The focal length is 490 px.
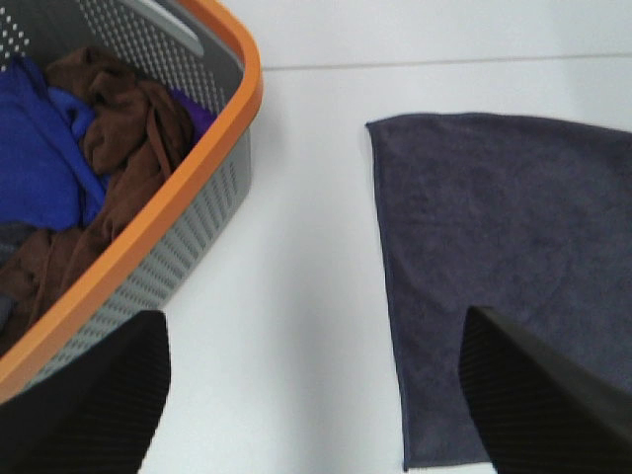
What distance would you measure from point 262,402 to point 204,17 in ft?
0.997

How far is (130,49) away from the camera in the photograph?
43.8cm

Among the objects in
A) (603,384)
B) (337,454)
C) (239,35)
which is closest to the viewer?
(603,384)

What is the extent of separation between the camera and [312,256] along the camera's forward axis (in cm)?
45.6

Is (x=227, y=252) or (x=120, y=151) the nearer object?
(x=120, y=151)

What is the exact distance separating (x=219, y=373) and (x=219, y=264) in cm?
9.6

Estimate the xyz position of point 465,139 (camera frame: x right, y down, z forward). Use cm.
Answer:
(15.6, -7.8, 50.5)

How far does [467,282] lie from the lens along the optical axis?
0.458 meters

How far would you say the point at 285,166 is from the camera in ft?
1.585

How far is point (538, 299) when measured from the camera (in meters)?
0.457

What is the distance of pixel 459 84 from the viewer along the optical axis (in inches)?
20.74

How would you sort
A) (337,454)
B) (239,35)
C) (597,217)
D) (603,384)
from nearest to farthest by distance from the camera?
1. (603,384)
2. (239,35)
3. (337,454)
4. (597,217)

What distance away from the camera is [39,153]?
39.1 centimetres

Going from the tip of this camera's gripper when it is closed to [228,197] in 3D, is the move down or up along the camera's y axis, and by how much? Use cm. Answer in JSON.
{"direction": "up", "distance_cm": 4.6}

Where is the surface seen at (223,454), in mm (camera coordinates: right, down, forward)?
(-74, 195, 401)

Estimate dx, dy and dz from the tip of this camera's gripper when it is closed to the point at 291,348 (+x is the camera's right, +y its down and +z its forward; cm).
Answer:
(-2.0, 8.5, 30.9)

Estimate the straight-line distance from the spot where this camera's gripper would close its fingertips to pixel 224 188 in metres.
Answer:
0.262

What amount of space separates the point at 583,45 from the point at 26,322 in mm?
609

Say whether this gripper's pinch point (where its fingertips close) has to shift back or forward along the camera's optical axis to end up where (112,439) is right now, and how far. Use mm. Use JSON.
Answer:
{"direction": "back", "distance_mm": 32}

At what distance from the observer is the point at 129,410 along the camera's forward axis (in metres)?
0.097

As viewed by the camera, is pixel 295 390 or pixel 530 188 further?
pixel 530 188

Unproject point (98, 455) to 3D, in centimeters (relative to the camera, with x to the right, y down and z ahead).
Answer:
(-3.7, 4.1, 8.4)

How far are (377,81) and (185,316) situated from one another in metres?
0.308

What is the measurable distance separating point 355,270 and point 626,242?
10.56 inches

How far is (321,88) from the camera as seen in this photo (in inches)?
20.25

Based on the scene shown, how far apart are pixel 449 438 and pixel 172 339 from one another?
0.826 feet
